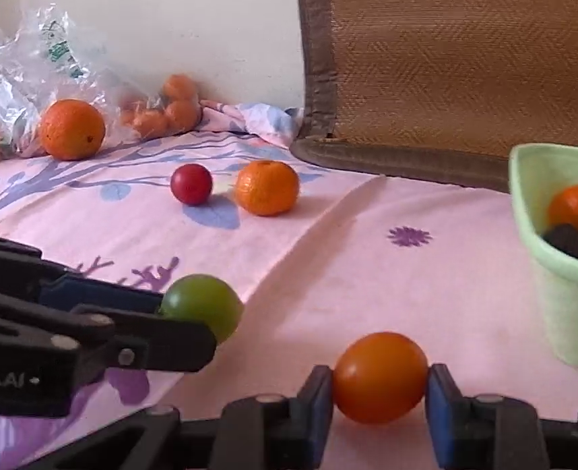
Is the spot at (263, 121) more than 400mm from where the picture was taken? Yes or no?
yes
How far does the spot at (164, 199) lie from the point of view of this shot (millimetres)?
The depth is 363mm.
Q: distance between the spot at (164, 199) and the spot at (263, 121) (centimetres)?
Around 19.0cm, point to point.
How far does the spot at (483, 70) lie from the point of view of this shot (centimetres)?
Around 41.0cm.
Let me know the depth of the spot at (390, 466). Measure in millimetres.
147mm, roughly.
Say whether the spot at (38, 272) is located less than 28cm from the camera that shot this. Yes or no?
yes
